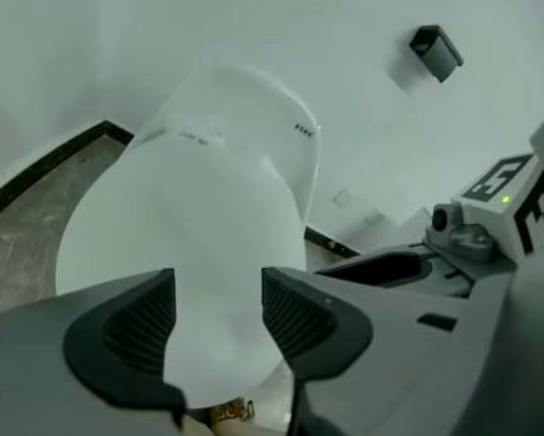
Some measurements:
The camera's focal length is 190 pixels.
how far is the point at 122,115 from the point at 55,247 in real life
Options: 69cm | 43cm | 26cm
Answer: 69cm
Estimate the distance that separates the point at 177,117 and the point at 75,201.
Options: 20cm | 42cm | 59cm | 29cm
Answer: 59cm
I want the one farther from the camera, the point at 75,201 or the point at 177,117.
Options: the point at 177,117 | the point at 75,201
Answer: the point at 75,201
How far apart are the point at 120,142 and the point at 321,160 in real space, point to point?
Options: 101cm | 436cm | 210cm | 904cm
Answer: 101cm
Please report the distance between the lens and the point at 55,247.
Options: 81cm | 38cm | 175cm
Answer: 38cm
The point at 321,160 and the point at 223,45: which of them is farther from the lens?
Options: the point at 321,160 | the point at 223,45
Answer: the point at 321,160
